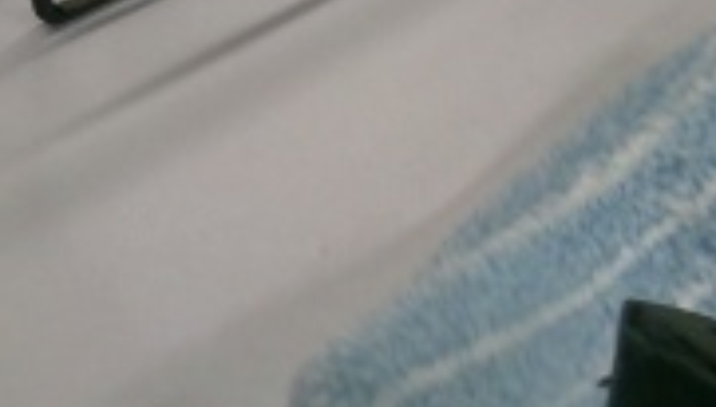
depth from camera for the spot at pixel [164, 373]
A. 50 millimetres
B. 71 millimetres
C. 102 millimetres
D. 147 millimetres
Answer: D
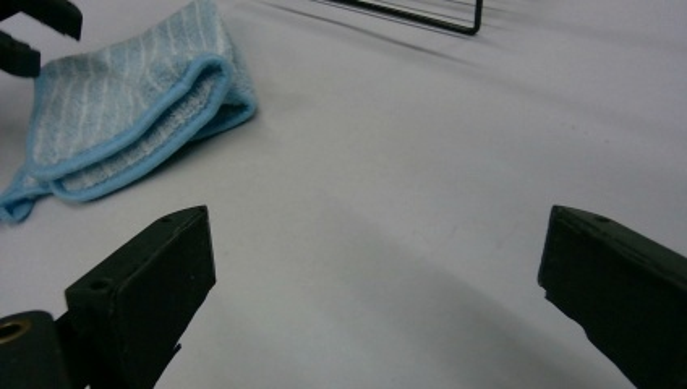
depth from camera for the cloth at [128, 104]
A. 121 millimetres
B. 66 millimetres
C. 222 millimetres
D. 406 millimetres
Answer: C
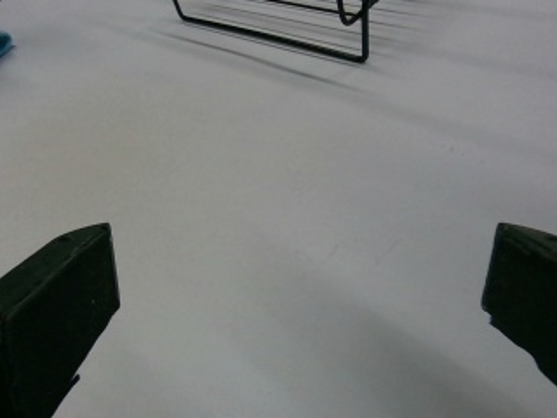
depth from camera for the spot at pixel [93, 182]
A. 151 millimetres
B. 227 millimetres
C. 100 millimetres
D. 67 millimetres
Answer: B
